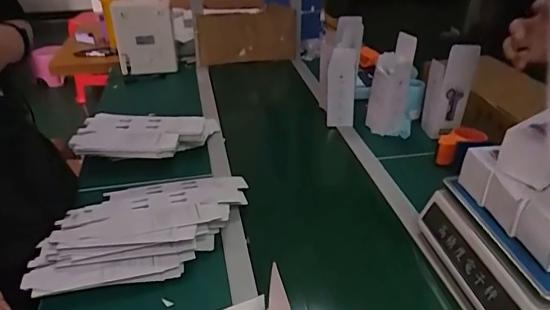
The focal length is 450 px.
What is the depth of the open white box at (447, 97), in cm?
112.8
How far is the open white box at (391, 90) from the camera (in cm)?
115.4
